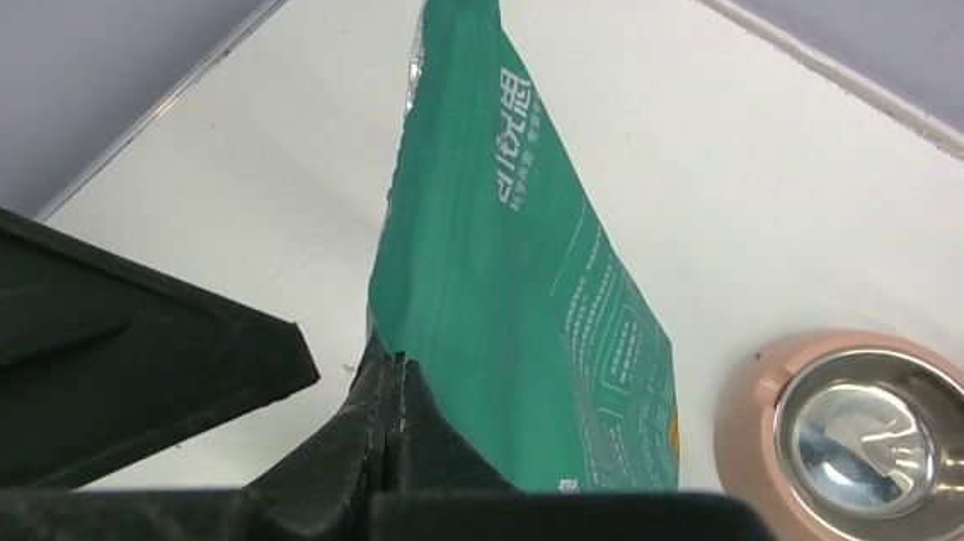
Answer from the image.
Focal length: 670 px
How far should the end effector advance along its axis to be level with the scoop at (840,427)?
121 millimeters
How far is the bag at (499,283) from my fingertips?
41 millimeters
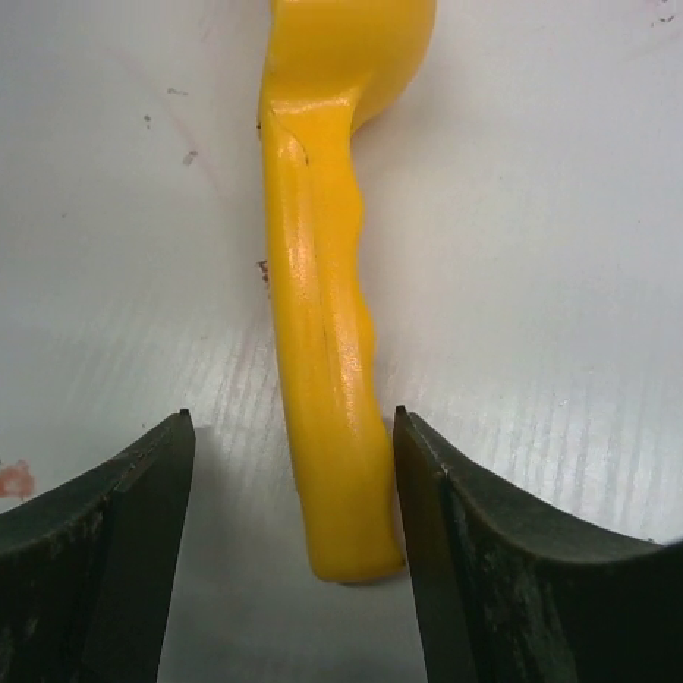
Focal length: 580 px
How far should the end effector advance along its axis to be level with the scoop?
59 millimeters
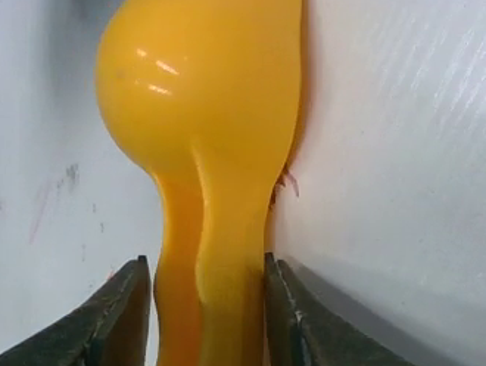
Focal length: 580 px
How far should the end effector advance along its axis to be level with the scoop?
32 millimeters
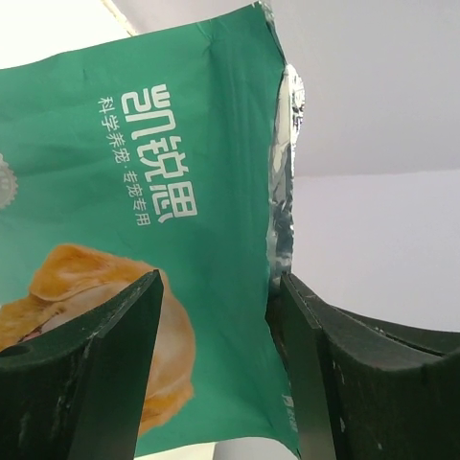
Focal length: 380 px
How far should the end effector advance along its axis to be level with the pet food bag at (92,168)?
49 millimeters
